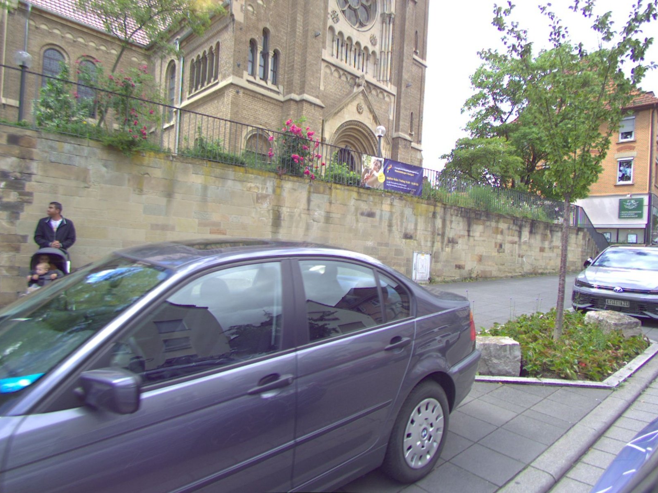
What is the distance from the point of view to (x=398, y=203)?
11.7m

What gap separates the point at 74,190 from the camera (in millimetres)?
6956

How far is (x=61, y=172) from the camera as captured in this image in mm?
6824

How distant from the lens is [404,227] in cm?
1187

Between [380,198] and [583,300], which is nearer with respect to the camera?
[583,300]

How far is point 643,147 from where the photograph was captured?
104 feet

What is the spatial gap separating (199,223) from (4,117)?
141 inches

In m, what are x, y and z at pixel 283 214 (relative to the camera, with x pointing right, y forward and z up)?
(-1.08, 9.48, 0.73)

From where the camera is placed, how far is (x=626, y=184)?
106 ft

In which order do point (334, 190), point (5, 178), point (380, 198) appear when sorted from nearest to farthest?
point (5, 178), point (334, 190), point (380, 198)

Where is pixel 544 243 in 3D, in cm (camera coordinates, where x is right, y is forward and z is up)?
(854, 1660, 13)

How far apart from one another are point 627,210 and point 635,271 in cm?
2946

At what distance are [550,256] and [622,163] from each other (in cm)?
2191

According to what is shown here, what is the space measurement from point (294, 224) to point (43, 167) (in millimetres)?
5040

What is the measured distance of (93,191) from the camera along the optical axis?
23.4 feet

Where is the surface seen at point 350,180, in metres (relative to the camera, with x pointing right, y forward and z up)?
(0.59, 11.64, 1.82)

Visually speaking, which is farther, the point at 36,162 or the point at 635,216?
the point at 635,216

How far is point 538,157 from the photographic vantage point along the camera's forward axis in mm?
29750

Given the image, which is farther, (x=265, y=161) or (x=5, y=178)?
(x=265, y=161)

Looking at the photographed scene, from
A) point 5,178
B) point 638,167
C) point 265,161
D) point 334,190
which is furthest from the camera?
point 638,167

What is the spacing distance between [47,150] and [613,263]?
40.0 ft

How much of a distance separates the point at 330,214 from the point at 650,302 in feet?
21.8

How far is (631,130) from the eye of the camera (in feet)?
120
